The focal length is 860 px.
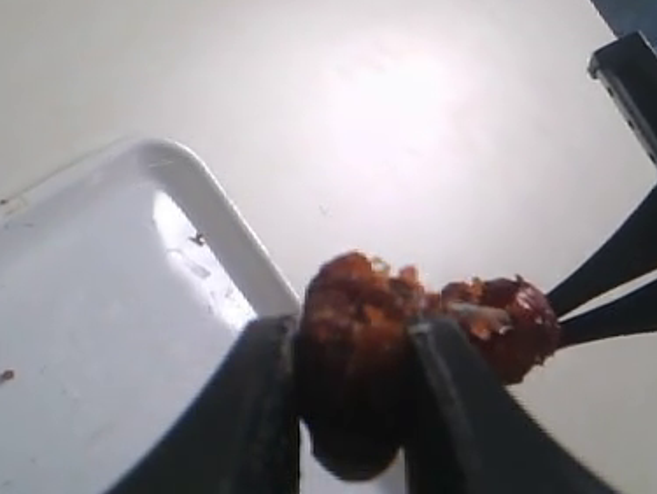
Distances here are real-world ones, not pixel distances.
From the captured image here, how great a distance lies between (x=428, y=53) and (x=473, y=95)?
48 mm

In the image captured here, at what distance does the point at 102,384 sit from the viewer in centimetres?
34.1

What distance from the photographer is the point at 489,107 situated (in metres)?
0.61

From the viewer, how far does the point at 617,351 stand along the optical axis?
0.61m

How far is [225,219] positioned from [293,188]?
0.193ft

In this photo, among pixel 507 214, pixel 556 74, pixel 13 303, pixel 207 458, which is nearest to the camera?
pixel 207 458

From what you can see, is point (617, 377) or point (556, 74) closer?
point (617, 377)

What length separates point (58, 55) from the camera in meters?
0.38

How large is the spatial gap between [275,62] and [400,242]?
0.408ft

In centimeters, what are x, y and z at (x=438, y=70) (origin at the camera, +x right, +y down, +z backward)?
(7.6, -12.1, -58.5)

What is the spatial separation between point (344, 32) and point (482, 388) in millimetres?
458

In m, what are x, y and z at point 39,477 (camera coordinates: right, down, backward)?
(-0.100, 0.079, -0.314)

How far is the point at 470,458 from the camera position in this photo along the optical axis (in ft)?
0.28

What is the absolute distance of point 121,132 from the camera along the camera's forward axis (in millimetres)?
390

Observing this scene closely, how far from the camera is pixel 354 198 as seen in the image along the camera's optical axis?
1.577 feet

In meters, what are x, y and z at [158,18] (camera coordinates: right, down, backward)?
(-0.086, -0.116, -0.430)

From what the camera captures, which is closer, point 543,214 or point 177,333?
point 177,333

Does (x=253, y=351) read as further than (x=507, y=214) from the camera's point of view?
No

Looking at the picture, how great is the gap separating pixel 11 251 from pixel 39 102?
0.07 metres

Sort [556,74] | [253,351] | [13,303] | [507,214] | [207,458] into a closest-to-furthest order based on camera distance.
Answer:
[207,458], [253,351], [13,303], [507,214], [556,74]

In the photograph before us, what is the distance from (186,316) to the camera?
1.237ft

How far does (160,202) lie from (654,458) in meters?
0.39

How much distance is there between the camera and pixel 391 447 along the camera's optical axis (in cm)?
11.4
